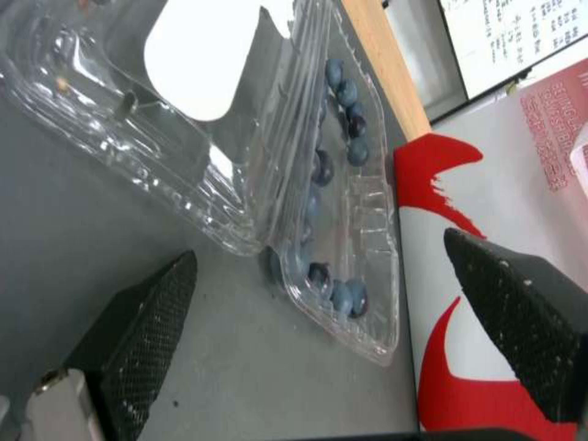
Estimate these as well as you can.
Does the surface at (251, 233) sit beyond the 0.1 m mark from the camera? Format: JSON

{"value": true}

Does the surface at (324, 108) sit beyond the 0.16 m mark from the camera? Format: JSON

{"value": true}

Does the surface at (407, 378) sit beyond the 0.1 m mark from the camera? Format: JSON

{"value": true}

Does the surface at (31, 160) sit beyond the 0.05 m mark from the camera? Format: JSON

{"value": true}

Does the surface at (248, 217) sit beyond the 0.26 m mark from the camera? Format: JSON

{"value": false}

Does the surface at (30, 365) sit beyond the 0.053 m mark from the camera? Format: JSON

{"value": true}

